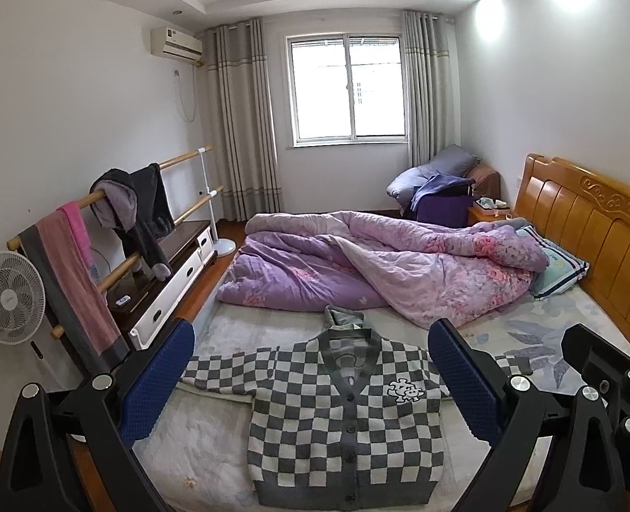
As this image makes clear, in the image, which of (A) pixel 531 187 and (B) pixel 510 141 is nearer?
(A) pixel 531 187

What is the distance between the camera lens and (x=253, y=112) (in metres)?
3.042

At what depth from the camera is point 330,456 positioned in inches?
24.73

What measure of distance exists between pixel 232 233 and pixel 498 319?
2940mm

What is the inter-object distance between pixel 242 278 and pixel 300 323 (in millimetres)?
378

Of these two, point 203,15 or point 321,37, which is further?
point 321,37

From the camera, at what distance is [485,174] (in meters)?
2.333

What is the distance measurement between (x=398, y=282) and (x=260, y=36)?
309.5 centimetres

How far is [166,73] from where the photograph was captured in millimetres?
2203

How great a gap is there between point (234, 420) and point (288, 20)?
3.653 m

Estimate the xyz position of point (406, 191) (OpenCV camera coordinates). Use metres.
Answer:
(0.890, -0.620, 2.681)

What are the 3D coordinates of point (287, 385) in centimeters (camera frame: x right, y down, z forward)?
(-8.9, 41.8, 87.2)

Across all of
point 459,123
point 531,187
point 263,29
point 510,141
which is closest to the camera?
point 531,187

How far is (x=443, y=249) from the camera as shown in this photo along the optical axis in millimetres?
1326

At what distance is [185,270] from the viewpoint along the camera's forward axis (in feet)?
7.034

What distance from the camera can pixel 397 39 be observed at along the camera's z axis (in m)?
2.616

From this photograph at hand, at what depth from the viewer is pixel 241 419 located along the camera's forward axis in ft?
2.526
